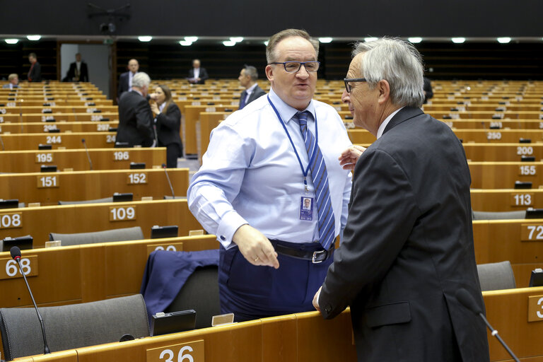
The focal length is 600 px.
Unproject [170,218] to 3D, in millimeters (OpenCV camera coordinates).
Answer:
(-697, 260, 4086)

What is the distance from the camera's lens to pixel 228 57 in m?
20.5

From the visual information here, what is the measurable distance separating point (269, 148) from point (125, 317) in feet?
2.92

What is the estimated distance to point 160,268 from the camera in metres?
2.82

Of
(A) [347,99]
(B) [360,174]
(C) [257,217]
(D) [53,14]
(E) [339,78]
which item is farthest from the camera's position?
(E) [339,78]

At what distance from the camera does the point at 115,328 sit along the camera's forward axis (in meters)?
2.17

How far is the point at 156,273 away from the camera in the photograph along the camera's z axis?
2.82m

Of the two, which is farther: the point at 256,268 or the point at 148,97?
the point at 148,97

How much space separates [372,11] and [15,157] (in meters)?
13.0

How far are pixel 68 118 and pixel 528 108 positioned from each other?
782 centimetres

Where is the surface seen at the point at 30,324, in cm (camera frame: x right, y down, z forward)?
(-84, 50, 206)

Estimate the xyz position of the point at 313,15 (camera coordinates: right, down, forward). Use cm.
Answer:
(118, -462, 1664)

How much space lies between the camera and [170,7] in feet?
52.1

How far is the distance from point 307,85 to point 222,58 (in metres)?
19.1

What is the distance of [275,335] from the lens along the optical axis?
158cm

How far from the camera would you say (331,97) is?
12062mm

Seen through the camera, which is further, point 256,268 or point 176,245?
point 176,245

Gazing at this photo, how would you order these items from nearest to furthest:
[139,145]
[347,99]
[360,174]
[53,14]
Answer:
1. [360,174]
2. [347,99]
3. [139,145]
4. [53,14]

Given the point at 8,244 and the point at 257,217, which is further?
the point at 8,244

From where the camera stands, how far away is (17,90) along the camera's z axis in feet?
42.4

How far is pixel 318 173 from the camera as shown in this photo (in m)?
1.83

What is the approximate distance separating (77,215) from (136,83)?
108 inches

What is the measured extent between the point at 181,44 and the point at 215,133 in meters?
19.1
